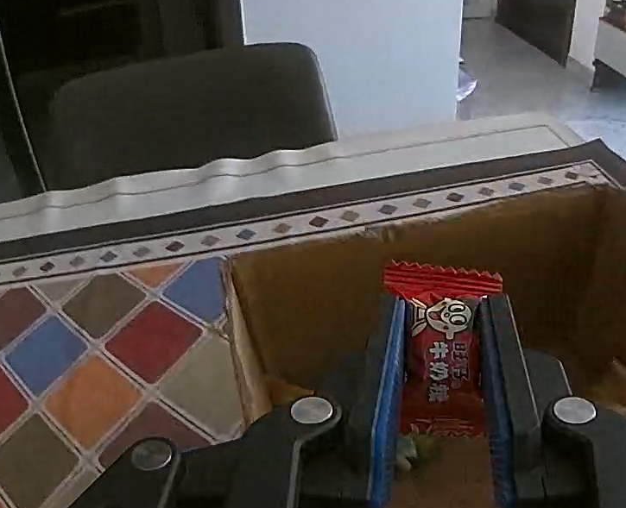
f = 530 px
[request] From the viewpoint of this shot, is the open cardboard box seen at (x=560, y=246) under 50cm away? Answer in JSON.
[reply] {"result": true}
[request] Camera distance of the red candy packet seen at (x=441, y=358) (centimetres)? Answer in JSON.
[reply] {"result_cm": 12}
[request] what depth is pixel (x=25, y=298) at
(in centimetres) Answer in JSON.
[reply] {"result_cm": 47}
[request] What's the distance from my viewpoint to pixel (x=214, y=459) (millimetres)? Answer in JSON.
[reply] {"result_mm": 86}
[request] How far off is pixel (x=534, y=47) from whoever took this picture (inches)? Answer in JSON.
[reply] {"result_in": 111}
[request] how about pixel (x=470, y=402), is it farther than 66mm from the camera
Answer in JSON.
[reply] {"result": true}
